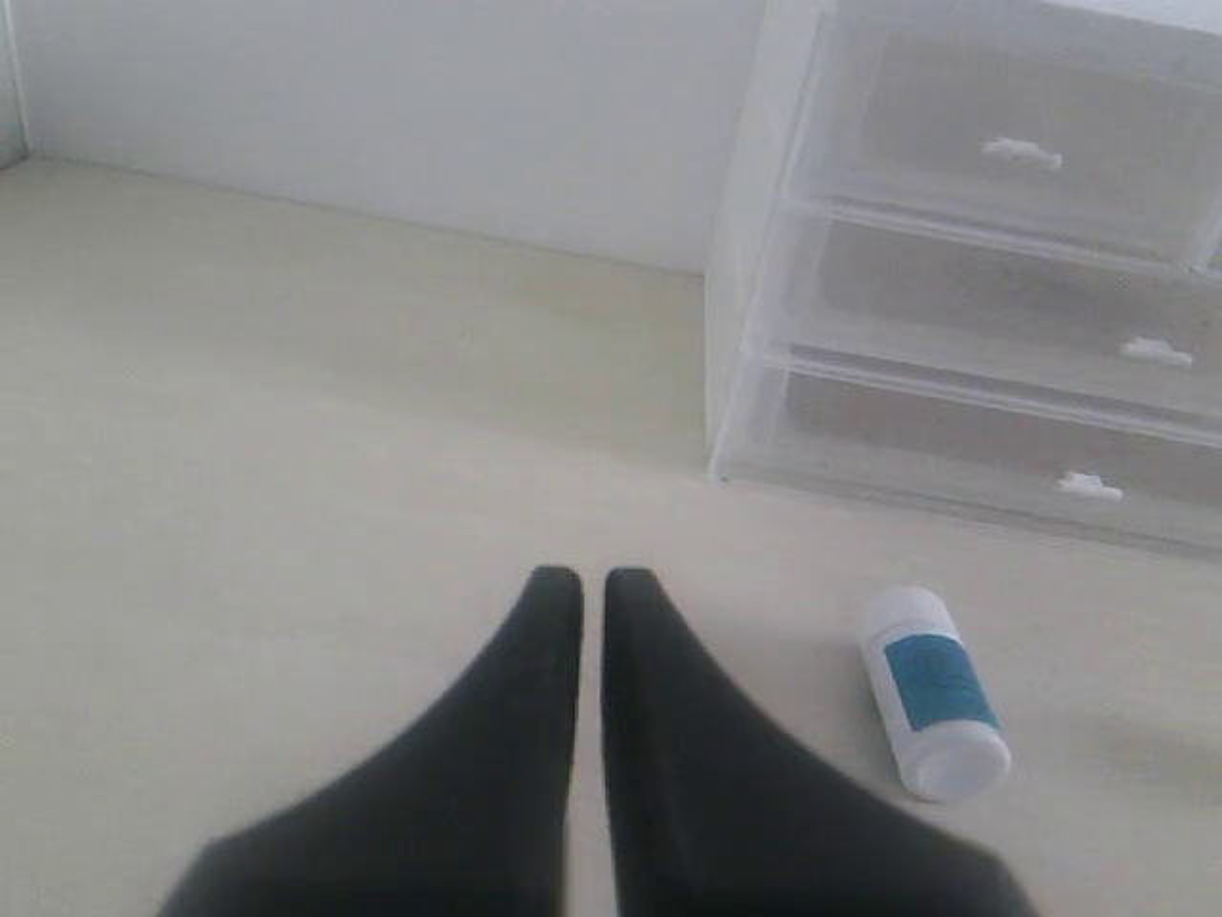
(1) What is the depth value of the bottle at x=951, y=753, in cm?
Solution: ~31.6 centimetres
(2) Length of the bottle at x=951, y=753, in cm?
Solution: ~7.8 centimetres
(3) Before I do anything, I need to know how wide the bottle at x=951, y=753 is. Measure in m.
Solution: ~0.034 metres
